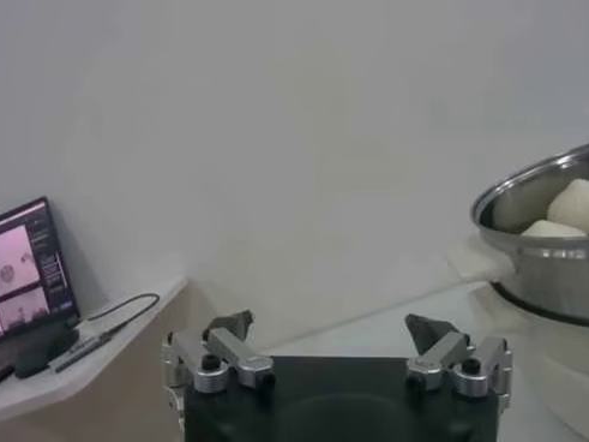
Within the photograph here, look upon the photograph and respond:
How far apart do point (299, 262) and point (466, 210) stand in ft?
1.055

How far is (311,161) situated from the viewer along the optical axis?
71.7cm

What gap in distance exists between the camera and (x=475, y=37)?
2.071ft

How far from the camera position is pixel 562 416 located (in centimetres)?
36.9

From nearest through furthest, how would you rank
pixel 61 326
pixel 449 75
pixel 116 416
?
pixel 449 75, pixel 61 326, pixel 116 416

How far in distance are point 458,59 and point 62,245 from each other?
0.828m

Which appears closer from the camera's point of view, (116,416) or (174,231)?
(174,231)

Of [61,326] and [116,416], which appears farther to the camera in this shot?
[116,416]

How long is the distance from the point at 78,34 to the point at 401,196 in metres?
0.653

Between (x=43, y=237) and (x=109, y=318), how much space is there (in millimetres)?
260

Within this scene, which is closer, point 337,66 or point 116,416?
point 337,66

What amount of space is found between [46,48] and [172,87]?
9.72 inches

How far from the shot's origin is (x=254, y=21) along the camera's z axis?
26.81 inches

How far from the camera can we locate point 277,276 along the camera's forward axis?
77.3cm

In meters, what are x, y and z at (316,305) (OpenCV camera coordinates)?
(0.044, 0.166, 0.774)

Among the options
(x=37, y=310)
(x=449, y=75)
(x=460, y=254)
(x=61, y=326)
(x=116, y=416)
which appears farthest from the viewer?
(x=116, y=416)

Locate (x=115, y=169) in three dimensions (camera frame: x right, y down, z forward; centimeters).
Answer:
(-34.2, -9.8, 77.4)

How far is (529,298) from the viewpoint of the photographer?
1.071ft

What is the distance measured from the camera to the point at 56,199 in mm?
804

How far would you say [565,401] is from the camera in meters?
0.351

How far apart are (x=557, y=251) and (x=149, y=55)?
0.708 meters

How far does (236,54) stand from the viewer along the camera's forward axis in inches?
27.44

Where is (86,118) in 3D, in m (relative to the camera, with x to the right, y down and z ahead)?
(-0.389, -0.193, 0.761)
